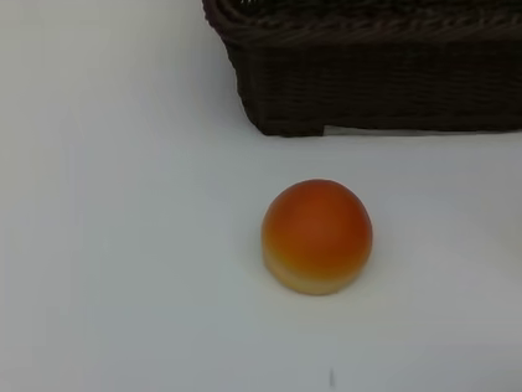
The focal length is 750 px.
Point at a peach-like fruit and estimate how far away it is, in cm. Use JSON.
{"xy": [316, 235], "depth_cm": 42.4}
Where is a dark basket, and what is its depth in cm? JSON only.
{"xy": [417, 63], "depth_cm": 46.3}
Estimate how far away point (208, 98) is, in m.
0.553
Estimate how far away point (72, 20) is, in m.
0.603
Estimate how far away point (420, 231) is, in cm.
48.2
